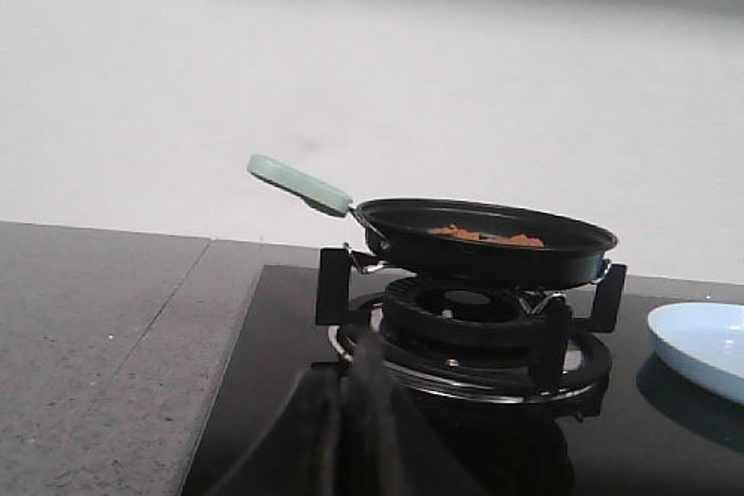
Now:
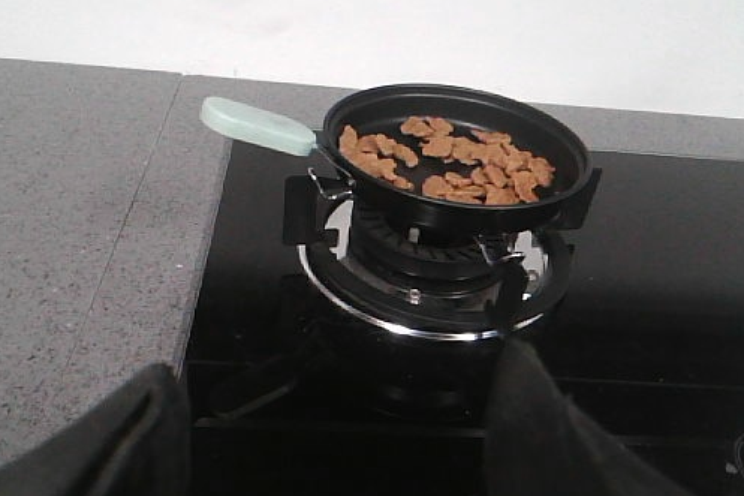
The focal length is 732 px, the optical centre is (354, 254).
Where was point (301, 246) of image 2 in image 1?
[333, 327]
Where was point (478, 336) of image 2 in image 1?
[522, 400]
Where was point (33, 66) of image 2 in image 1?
[72, 230]
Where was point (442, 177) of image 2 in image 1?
hidden
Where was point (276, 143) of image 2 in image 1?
[316, 192]
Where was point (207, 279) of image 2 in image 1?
[236, 357]
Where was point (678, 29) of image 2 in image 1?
[672, 199]
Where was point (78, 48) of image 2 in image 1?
[116, 215]
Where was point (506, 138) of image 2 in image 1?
[529, 239]
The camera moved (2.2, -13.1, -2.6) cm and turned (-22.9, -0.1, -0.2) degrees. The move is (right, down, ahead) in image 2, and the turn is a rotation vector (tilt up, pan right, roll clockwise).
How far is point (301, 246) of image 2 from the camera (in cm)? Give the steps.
In image 1: (333, 327)
Lens distortion: small
With the camera's turn undone = (333, 327) rotated by (22.9, 0.1, 0.2) degrees = (334, 27)
Parallax in y = 27 − 246 = -219 px
Pixels from centre = 27 − 254 = -227 px
Depth = (focal length × move down − pixels from centre × move ahead) ÷ parallax = (732 × (-13.1) − (-227) × (-2.6)) ÷ (-219) = (-9589.2 − 590.2) ÷ (-219) = -10179.4 ÷ (-219) = 46.5 cm
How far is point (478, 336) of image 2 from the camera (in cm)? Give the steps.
In image 1: (522, 400)
Lens distortion: small
With the camera's turn undone = (522, 400) rotated by (22.9, 0.1, 0.2) degrees = (524, 104)
Parallax in y = 104 − 336 = -232 px
Pixels from centre = 104 − 254 = -150 px
Depth = (focal length × move down − pixels from centre × move ahead) ÷ parallax = (732 × (-13.1) − (-150) × (-2.6)) ÷ (-232) = (-9589.2 − 390) ÷ (-232) = -9979.2 ÷ (-232) = 43.0 cm
